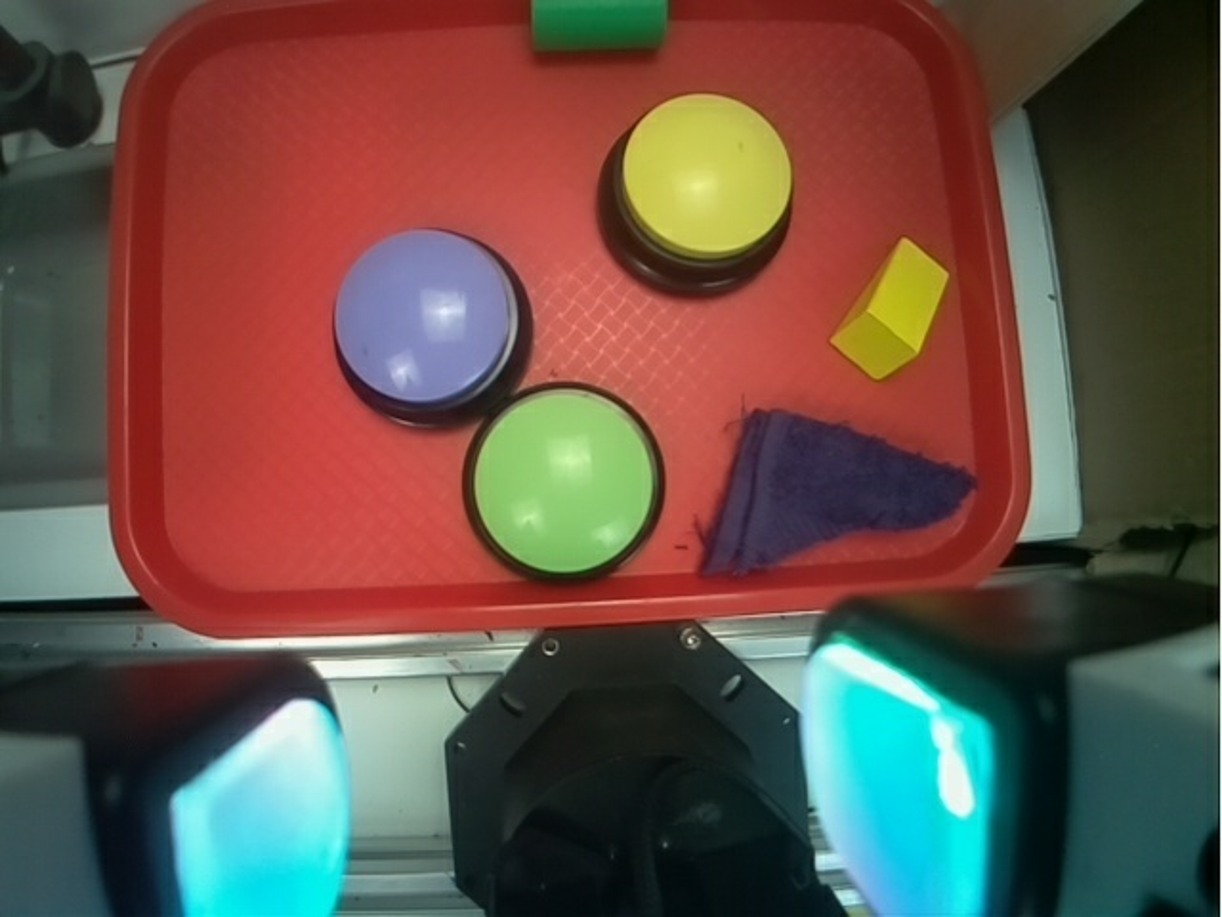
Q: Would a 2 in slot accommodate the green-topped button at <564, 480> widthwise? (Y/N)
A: N
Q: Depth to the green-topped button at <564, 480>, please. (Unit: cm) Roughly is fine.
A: about 25 cm
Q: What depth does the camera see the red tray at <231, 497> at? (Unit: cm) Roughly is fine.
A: about 28 cm
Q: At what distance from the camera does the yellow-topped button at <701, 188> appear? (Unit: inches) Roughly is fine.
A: about 10 in
